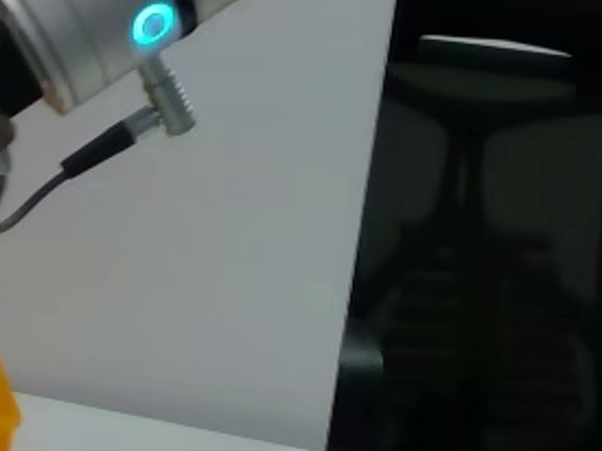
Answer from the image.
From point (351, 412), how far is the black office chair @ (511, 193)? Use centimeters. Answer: 57.0cm or so.
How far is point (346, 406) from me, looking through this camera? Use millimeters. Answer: Roughly 1416mm from the viewpoint.
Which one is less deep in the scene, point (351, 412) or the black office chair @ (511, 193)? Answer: Point (351, 412) is closest.
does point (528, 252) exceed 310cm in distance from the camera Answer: No
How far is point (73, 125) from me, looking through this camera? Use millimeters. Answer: Close to 851mm.
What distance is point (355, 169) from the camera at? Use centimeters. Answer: 84.2cm or so.
